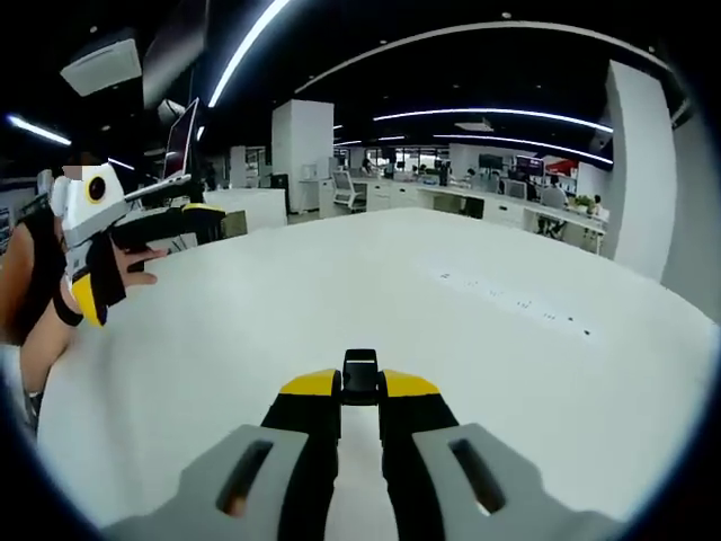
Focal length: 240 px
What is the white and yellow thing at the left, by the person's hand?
A hand-held gripper device
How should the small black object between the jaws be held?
Grip it gently by its sides
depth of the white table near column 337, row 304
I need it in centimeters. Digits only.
28
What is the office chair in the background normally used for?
It is used for sitting on, usually at a desk.
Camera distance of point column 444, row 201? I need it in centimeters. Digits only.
273
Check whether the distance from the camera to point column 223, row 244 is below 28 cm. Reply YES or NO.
NO.
